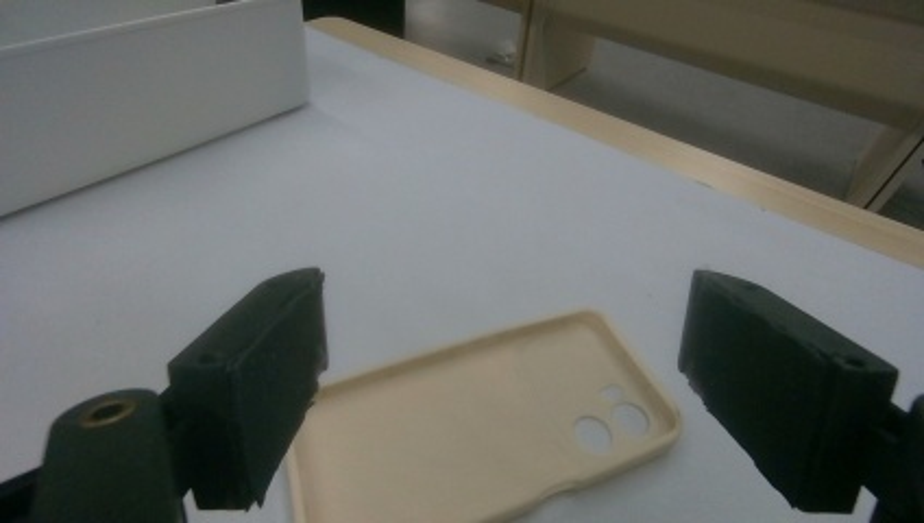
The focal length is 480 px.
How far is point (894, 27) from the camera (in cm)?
116.5
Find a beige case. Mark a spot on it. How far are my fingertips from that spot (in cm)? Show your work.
Where the fingertips would meet: pixel (499, 288), depth ≈ 11.2 cm
Beige case: pixel (491, 423), depth ≈ 21.8 cm
Forward = object depth - fingertip depth = 21.8 - 11.2 = 10.6 cm
Right of the fingertips ≈ 0.5 cm
Down from the fingertips ≈ 6.8 cm
Distance = √(forward² + right² + down²) = √(10.6² + 0.5² + 6.8²) = 12.6 cm
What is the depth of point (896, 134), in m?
1.360
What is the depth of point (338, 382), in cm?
22.2
